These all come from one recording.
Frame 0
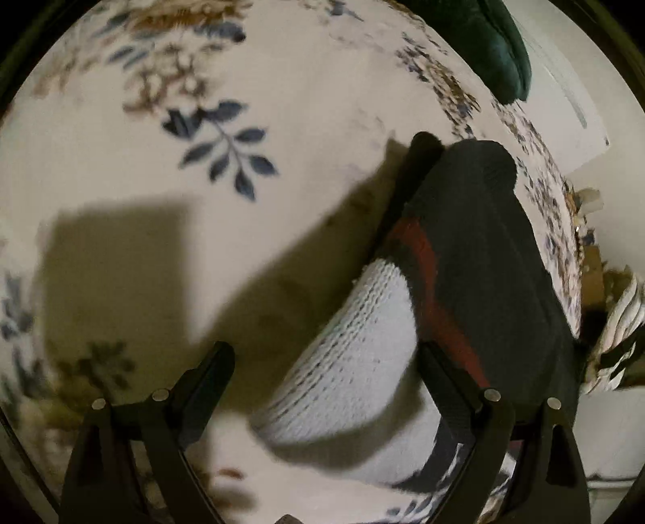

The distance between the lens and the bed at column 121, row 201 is 8.1 centimetres.
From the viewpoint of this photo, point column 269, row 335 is 10.8 centimetres away.
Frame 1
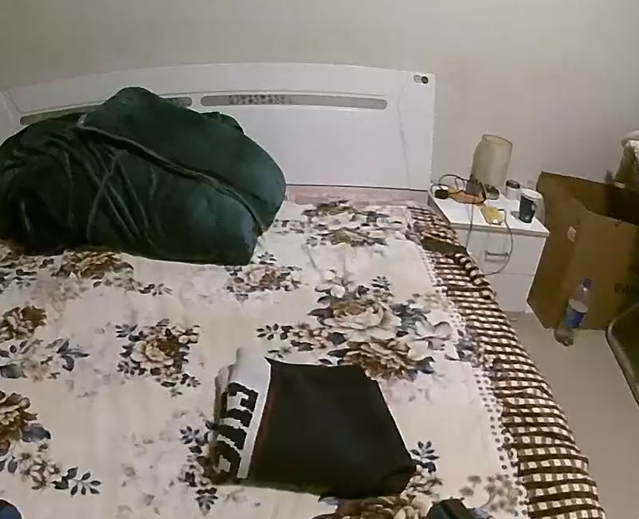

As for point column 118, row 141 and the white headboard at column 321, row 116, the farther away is the white headboard at column 321, row 116.
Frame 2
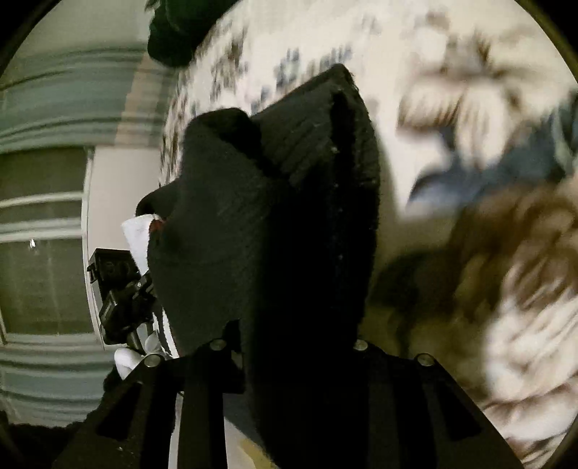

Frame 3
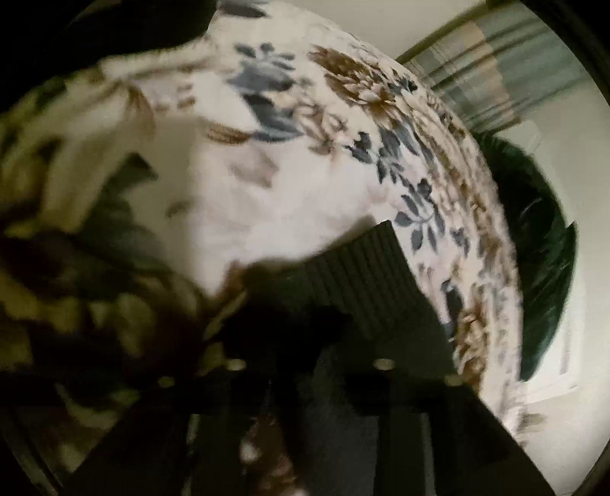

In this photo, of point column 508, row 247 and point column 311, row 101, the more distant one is point column 508, row 247.
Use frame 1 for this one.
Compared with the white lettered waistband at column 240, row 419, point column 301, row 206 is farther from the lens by 87.4 centimetres.
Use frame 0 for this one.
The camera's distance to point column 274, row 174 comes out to 11.6 centimetres.
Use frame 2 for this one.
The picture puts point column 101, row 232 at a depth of 97.7 centimetres.
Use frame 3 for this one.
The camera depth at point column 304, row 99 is 12.1 centimetres.
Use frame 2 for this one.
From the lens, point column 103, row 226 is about 98.3 centimetres away.
